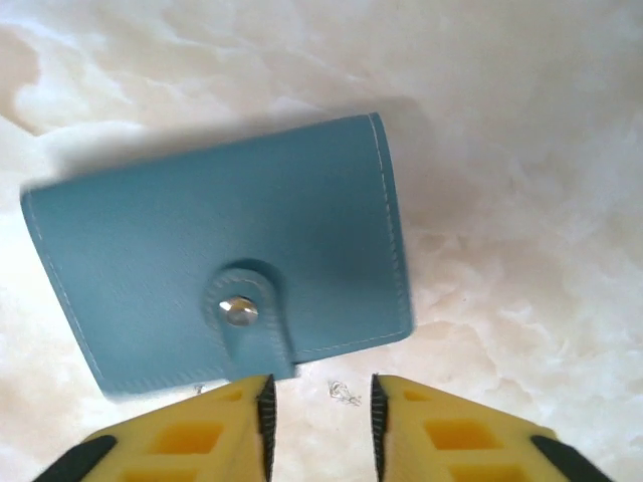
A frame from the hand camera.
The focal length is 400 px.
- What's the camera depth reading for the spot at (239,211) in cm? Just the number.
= 11.3
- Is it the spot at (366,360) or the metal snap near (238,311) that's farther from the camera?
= spot at (366,360)
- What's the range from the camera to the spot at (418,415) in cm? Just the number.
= 7.0
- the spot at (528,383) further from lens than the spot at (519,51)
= yes
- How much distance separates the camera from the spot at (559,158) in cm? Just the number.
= 13.5
